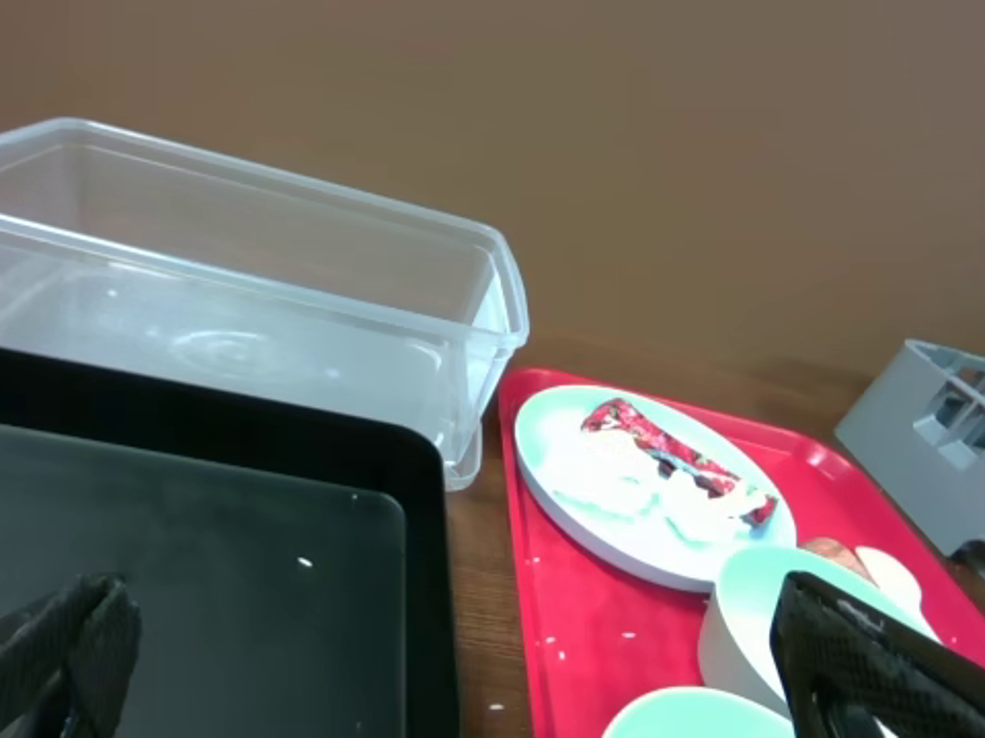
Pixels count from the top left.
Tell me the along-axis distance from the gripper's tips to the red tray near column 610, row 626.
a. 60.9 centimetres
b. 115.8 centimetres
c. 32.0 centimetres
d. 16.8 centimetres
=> d
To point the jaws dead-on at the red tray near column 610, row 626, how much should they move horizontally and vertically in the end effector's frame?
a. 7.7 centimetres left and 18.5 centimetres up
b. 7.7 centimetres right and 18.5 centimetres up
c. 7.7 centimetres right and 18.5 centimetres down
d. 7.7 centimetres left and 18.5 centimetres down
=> c
